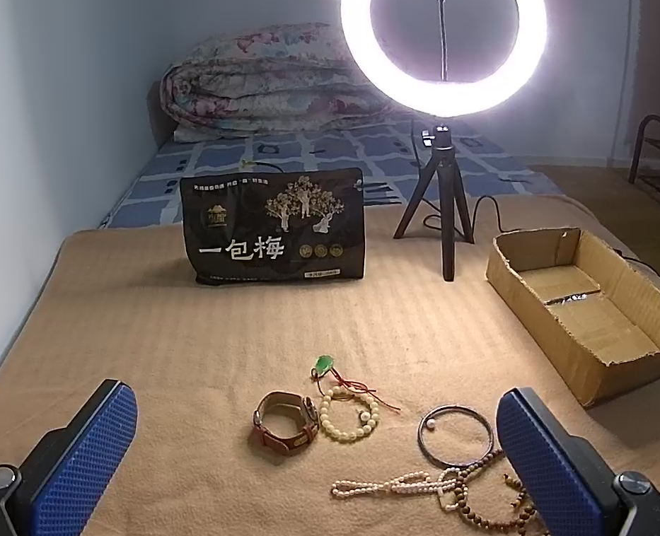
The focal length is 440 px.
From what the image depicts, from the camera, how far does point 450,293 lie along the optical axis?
1.807 ft

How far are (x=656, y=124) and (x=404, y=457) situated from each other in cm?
227.5

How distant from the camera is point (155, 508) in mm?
298

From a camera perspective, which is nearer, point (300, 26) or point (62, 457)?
point (62, 457)

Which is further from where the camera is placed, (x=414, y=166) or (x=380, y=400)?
(x=414, y=166)

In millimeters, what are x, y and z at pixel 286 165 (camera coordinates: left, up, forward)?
(103, 241, 1007)

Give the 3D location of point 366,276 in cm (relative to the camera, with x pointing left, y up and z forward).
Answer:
(-4.8, -1.2, 58.3)

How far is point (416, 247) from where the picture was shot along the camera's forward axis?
2.134ft

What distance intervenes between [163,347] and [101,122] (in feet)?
1.967

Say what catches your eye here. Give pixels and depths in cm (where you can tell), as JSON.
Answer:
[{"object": "black snack bag", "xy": [276, 228], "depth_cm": 55.0}, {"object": "pearl strand", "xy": [389, 486]}]

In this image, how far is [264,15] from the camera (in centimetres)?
145.2

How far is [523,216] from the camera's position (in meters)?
0.740

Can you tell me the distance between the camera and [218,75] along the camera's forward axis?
3.698 ft

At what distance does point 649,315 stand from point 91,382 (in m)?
0.662

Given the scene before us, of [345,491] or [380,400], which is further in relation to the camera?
[380,400]

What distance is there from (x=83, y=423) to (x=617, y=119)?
2512mm

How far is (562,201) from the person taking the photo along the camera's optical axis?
0.807 m

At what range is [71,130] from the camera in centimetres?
66.6
